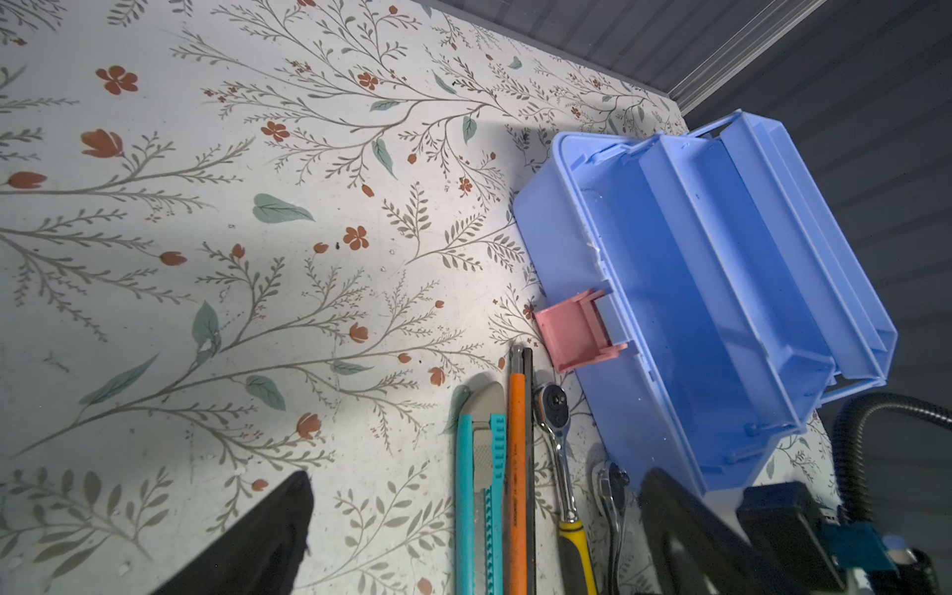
fingertip-to-teal utility knife at (481, 428) distance: 116 mm
fingertip-to-tool kit box at (715, 319) distance: 256 mm
